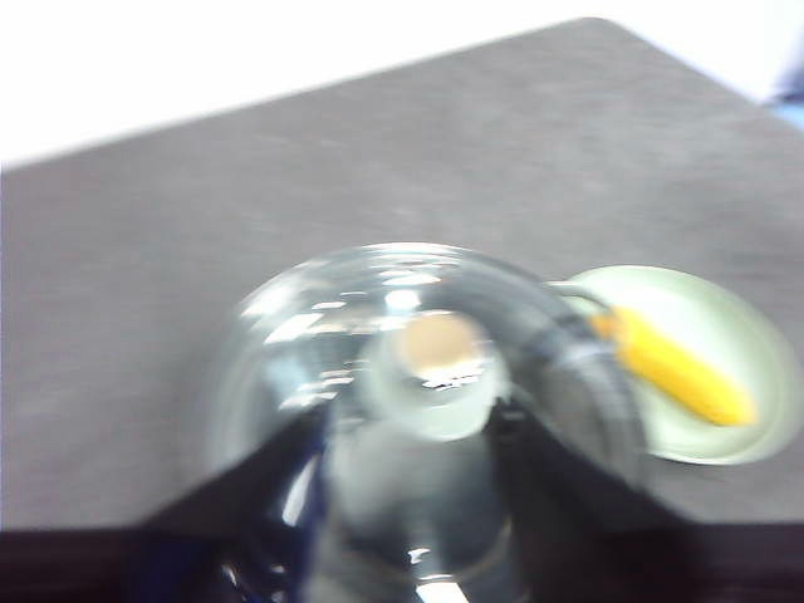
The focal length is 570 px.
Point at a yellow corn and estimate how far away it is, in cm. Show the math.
Pixel: (648, 352)
Edge pixels: (659, 388), (686, 350)
Apparent span = sqrt((686 - 659)^2 + (388 - 350)^2) = 47 px
True span: about 3.8 cm
Distance = focal length * true span / apparent span = 570 * 3.8 / 47 = 46.1 cm
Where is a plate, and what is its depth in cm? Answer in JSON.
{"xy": [705, 317], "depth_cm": 52.9}
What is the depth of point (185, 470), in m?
0.431
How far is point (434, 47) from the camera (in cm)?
83.0
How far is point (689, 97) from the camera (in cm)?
78.2
